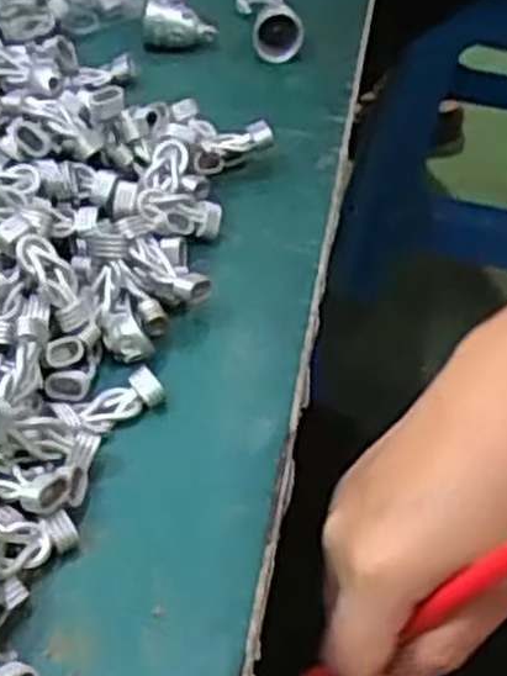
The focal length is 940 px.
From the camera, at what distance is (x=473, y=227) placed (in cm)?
133.6

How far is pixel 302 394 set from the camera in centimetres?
35.7

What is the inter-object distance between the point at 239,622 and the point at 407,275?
1.064m

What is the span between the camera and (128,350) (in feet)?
1.161

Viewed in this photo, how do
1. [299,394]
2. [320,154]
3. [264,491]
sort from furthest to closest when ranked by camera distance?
1. [320,154]
2. [299,394]
3. [264,491]

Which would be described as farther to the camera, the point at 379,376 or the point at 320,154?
the point at 379,376

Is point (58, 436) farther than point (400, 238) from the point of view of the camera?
No

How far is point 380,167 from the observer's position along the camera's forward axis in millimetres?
1266

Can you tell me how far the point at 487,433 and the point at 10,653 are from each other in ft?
0.567

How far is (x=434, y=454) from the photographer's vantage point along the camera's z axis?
0.331 metres

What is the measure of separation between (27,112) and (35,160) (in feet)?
0.096

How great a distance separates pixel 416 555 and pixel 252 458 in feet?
0.211

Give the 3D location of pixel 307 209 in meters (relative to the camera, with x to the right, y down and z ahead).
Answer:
(0.023, -0.055, 0.432)

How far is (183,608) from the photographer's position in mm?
285

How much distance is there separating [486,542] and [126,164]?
0.718ft

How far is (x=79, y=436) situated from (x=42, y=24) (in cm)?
29.8

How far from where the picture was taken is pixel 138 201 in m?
0.398

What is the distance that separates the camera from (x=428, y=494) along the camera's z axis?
0.322 meters

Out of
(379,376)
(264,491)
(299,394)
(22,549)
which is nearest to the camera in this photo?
(22,549)

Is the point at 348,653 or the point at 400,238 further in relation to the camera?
the point at 400,238

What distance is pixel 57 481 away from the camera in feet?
0.972

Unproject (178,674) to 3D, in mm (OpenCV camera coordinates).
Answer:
(-22, 99, 269)

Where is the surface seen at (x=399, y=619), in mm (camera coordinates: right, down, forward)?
(49, 96, 321)
